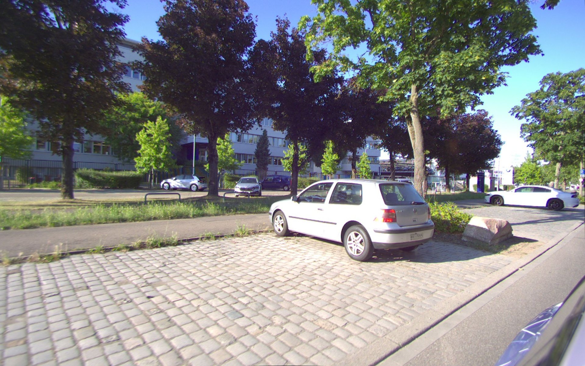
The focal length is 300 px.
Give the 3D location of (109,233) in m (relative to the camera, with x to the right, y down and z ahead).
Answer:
(-3.82, 1.10, 6.45)

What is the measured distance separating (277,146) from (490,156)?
116 ft

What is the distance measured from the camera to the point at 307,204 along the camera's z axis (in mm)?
6763

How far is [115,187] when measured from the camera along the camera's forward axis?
27493mm

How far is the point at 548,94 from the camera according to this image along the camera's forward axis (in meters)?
30.0

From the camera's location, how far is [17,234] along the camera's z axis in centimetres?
599

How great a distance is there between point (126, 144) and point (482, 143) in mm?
43623

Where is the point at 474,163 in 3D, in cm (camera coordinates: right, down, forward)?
(2468, -206, 4006)

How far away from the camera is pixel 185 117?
19554mm

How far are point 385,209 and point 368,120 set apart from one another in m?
20.5

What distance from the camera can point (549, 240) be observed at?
313 inches

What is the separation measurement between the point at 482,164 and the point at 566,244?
119 feet

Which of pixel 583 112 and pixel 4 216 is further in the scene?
pixel 583 112

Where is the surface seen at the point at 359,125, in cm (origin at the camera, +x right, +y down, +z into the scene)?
(535, -392, 2268)

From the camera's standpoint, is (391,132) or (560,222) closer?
(560,222)

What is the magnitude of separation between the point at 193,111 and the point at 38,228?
38.8ft

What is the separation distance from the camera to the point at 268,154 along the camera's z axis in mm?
53393

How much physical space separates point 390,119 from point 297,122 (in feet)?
43.2

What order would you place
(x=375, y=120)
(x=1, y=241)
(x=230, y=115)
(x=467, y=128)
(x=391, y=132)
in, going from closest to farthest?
(x=1, y=241)
(x=230, y=115)
(x=375, y=120)
(x=391, y=132)
(x=467, y=128)

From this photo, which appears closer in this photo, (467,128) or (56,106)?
(56,106)

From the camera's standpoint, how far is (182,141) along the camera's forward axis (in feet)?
158

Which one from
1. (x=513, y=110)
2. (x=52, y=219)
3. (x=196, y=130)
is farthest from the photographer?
(x=513, y=110)

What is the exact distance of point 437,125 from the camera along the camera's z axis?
94.3 ft
